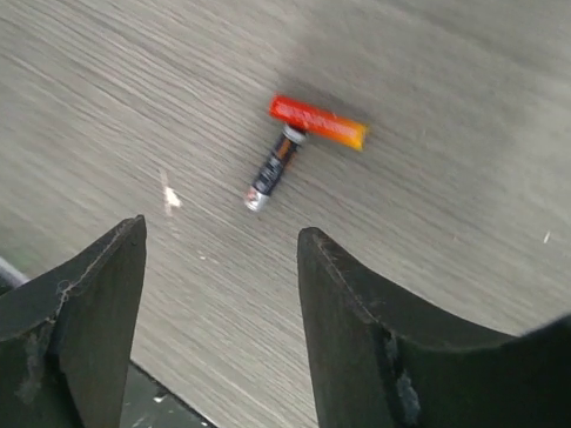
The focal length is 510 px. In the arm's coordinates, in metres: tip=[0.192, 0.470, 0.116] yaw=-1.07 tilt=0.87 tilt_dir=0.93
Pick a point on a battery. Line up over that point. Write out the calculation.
Battery: at (283, 153)
Spot straight below the gripper: (311, 196)
Error right in the image ≈ -0.010 m
Error up in the image ≈ 0.020 m
Image right, in the arm's axes = (cos(yaw), sin(yaw)) = (cos(-1.07), sin(-1.07)) = (0.480, -0.877)
Image up, in the arm's axes = (-sin(yaw), cos(yaw)) = (0.877, 0.480)
Move = error right * image right + error up * image up = -0.010 * (0.480, -0.877) + 0.020 * (0.877, 0.480) = (0.013, 0.018) m
New position = tip + move = (0.192, 0.470) + (0.013, 0.018) = (0.205, 0.488) m
Distance to move = sqrt(0.013^2 + 0.018^2) = 0.022 m
Lined up before the move (within 0.02 m)? 0.022 >= 0.02, so no
